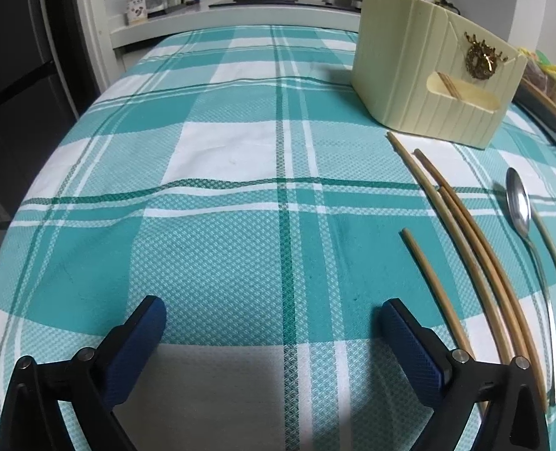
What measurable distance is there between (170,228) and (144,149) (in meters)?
0.089

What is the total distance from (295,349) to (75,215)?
0.536ft

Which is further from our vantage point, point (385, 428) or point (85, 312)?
point (85, 312)

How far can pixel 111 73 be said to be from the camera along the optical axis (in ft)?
1.511

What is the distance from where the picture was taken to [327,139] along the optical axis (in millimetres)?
187

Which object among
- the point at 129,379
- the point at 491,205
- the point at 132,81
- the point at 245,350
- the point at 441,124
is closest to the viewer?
the point at 129,379

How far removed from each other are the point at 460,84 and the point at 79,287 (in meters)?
0.311

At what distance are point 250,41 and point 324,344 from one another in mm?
475

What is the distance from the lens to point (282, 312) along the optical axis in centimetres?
10.9

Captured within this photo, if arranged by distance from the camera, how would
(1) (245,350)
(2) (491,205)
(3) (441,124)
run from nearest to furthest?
(1) (245,350)
(2) (491,205)
(3) (441,124)

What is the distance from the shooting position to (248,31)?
424 mm

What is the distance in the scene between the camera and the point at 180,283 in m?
0.114

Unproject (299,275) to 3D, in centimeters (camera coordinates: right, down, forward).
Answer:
(1.0, 2.4, 12.0)

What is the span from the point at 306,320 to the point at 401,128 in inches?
7.36

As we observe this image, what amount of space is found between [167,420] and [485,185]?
0.274 metres

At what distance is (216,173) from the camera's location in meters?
0.159

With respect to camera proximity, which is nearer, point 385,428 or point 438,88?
point 385,428

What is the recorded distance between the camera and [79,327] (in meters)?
0.094

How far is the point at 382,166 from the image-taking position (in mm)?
171

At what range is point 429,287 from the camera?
0.117m

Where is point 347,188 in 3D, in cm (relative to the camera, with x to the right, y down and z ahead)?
(4.4, -2.3, 15.5)

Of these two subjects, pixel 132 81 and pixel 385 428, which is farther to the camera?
pixel 132 81

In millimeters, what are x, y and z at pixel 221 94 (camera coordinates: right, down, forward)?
(-57, -132, 230)
